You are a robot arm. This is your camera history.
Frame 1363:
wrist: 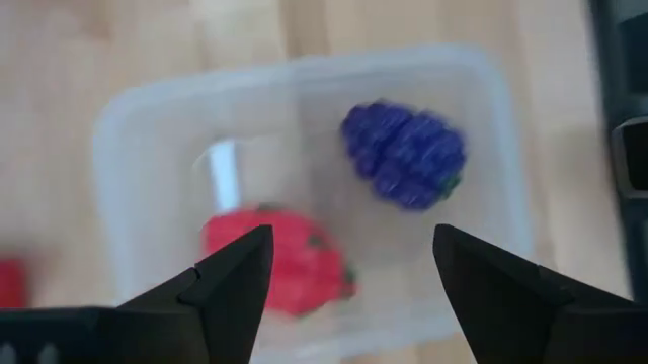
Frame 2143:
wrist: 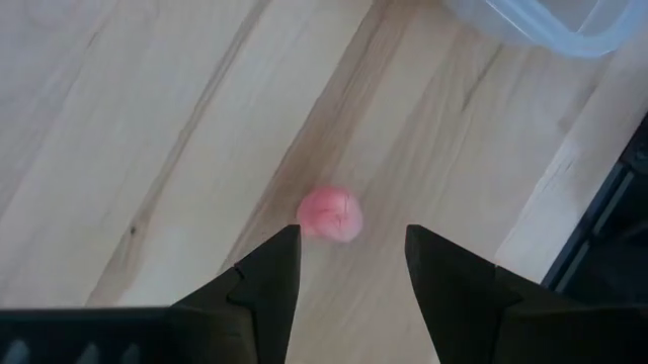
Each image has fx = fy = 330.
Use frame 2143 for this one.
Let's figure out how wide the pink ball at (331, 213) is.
I'd put it at 3.3 cm.
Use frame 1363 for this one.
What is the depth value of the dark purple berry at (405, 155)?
Around 14.4 cm.
